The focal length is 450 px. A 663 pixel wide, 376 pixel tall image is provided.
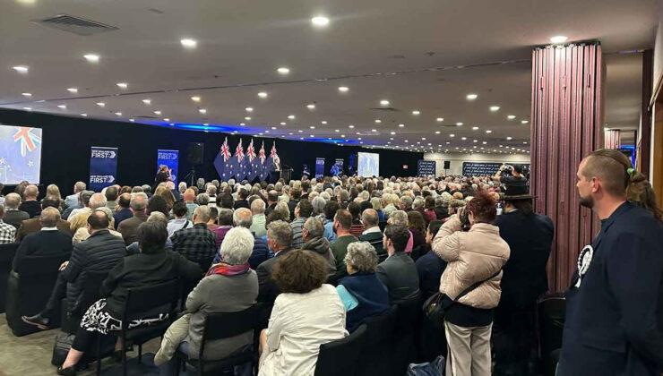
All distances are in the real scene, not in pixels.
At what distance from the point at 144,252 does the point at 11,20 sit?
3.49 m

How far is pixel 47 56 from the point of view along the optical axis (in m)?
6.91

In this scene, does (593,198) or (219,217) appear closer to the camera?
(593,198)

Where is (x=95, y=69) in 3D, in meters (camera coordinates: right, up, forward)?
(-4.08, 2.05, 7.75)

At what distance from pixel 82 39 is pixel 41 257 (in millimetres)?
2972

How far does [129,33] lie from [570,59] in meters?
5.26

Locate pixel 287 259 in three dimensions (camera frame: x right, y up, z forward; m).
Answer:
(-0.24, -0.39, 2.48)

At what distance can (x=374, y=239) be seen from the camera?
175 inches

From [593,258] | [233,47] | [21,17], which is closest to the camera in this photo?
[593,258]

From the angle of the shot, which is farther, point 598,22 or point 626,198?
point 598,22

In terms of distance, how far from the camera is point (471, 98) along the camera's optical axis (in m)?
9.59

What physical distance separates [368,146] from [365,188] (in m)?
20.9

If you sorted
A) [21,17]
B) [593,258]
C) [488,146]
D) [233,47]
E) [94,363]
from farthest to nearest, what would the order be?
[488,146] > [233,47] > [21,17] > [94,363] > [593,258]

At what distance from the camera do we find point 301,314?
2.38 m

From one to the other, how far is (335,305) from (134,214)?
12.2ft

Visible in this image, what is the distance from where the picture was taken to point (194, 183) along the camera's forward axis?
20391 mm

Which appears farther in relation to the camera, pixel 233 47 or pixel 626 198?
pixel 233 47

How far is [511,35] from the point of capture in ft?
16.5

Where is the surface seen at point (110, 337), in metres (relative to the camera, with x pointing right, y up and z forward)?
(-1.94, -1.31, 3.95)

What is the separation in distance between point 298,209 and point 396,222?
1337mm

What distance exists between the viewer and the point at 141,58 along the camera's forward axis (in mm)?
6828

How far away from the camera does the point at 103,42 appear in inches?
233

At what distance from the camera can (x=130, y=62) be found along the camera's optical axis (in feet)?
23.3
